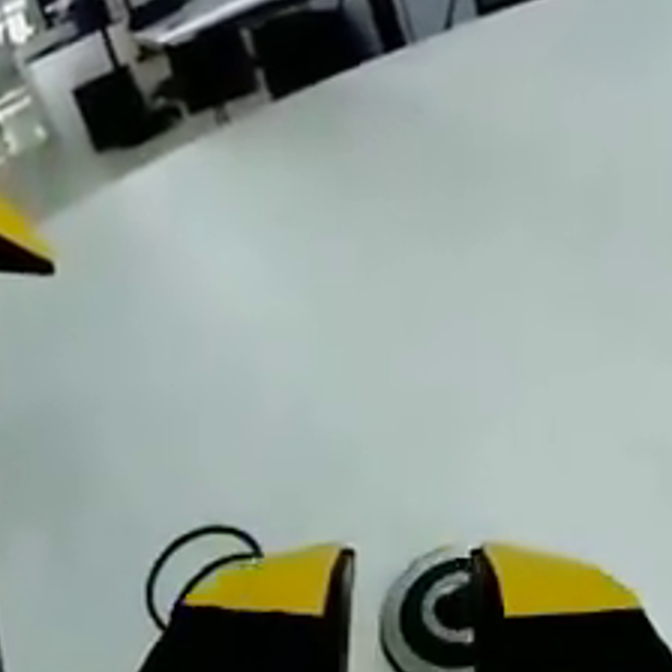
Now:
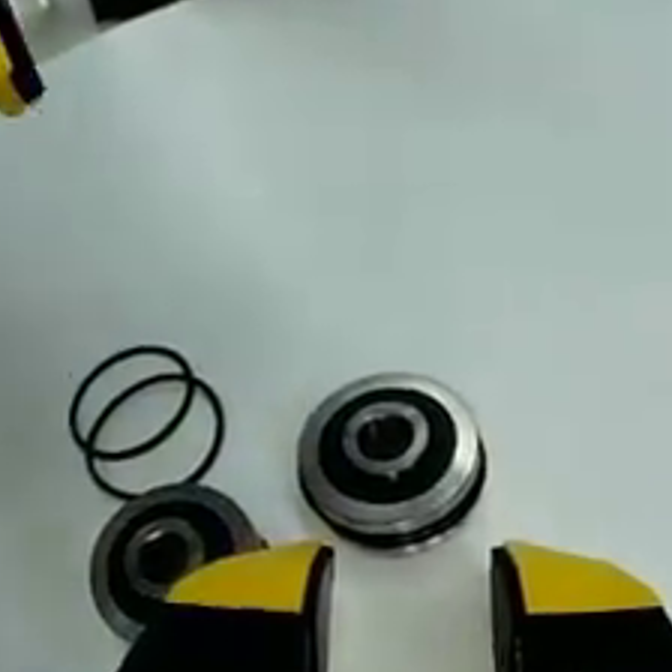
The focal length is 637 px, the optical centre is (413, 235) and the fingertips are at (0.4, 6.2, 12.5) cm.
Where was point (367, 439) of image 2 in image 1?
[444, 610]
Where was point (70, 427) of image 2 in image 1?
[149, 610]
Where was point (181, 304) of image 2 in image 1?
[231, 457]
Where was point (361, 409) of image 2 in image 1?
[435, 582]
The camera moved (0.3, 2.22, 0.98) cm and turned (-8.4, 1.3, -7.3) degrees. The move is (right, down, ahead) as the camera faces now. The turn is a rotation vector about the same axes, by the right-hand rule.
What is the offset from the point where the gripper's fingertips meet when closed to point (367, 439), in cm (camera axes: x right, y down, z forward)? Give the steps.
In image 1: (444, 610)
Lens distortion: too large to triangulate
Depth by eye ≈ 13.8 cm
Right of the camera ≈ -1.0 cm
Down from the camera ≈ 4.6 cm
Offset = (right, down, depth) - fingertips = (-1.0, 4.6, 13.8) - (0.4, 6.2, 12.5) = (-1.4, -1.6, 1.3) cm
If I closed now, would that point be between the fingertips? maybe
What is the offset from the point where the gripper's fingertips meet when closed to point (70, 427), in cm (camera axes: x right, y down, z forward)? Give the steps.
In image 1: (149, 610)
Lens distortion: too large to triangulate
Depth by eye ≈ 16.8 cm
Right of the camera ≈ -10.5 cm
Down from the camera ≈ 5.9 cm
Offset = (right, down, depth) - fingertips = (-10.5, 5.9, 16.8) - (0.4, 6.2, 12.5) = (-10.9, -0.3, 4.3) cm
If I closed now, would that point be between the fingertips? no
